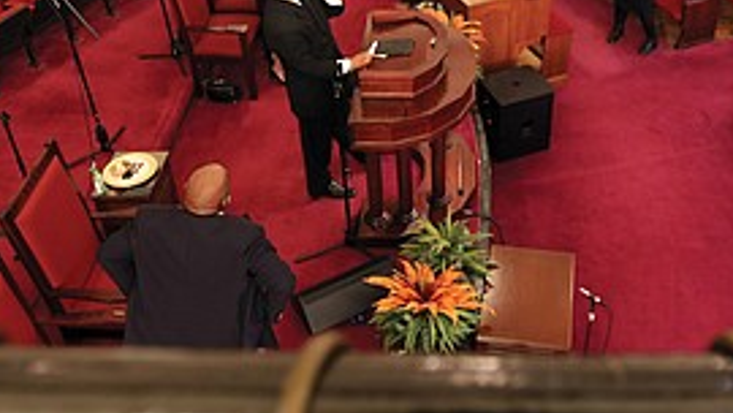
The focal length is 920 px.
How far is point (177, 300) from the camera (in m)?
4.005
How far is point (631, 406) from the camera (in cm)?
147.5
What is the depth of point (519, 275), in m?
5.244
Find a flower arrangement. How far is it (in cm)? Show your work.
Position in the image: (433, 289)
Opposite edges: (405, 351), (465, 224)
Size in the image = √((465 − 405)² + (351 − 224)²) = 140 px
Actual size ≈ 70.6 cm
Depth = focal length × actual size ÷ size in the image = 920 × 70.6 ÷ 140 = 463.9 cm
